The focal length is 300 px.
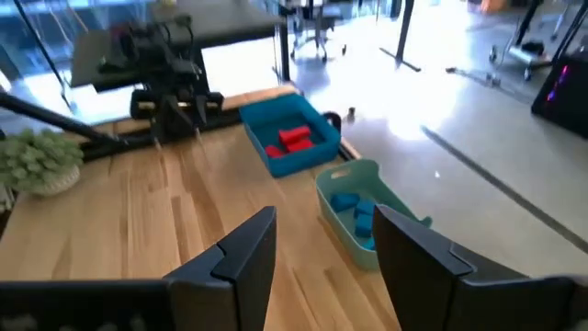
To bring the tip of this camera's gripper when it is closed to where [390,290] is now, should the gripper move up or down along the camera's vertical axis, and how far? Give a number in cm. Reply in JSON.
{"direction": "down", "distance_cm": 1.9}

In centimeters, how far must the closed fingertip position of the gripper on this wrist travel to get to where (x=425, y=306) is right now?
4.6

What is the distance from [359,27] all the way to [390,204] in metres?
4.032

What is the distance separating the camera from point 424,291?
71 mm

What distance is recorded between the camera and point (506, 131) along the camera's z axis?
227.8 cm

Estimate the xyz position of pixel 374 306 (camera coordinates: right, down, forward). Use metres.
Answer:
(0.118, 0.223, 0.473)

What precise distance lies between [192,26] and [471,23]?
174.31 inches

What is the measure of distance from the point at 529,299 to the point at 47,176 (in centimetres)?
77.6

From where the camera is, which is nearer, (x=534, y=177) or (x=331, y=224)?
(x=331, y=224)

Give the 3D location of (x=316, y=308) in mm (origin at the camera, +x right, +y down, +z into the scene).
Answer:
(26, 225, 470)

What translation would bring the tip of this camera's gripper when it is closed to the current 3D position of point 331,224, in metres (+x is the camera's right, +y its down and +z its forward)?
(0.050, 0.094, 0.466)

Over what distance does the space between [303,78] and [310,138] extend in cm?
232.0

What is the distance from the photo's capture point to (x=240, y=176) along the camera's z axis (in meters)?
0.702

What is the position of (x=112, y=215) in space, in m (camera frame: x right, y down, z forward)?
(-0.388, 0.101, 0.611)

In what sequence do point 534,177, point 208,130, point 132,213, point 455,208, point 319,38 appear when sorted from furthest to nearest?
point 319,38 > point 534,177 > point 455,208 > point 208,130 > point 132,213

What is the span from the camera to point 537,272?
1.403 m

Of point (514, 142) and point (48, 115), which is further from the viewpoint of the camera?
point (514, 142)

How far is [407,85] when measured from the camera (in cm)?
287.5

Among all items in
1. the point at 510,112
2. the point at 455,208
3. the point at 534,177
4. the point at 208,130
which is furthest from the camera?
the point at 510,112

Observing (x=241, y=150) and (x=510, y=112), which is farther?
(x=510, y=112)

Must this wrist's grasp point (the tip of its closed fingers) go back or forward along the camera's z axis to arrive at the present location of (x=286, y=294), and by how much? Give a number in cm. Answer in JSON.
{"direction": "forward", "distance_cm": 37.7}

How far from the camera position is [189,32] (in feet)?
3.347

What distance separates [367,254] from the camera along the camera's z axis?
464 mm

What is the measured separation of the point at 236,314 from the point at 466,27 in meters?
4.994

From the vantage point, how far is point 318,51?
3474mm

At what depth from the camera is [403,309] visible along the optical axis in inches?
3.24

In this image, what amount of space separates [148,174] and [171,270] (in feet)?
0.927
